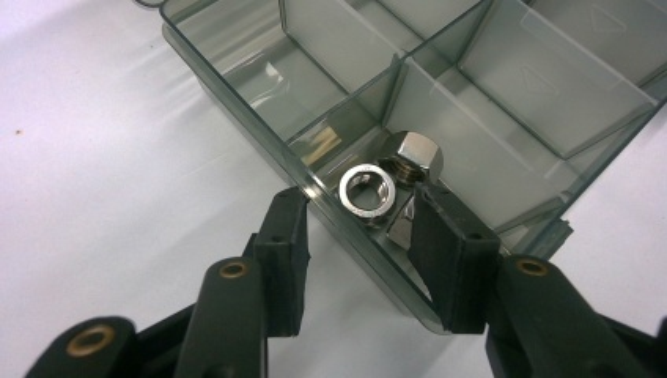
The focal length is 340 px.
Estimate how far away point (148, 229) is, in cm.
12.6
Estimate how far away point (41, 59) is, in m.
0.148
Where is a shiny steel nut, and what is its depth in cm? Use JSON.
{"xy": [411, 153], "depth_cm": 10.5}
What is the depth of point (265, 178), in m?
0.135
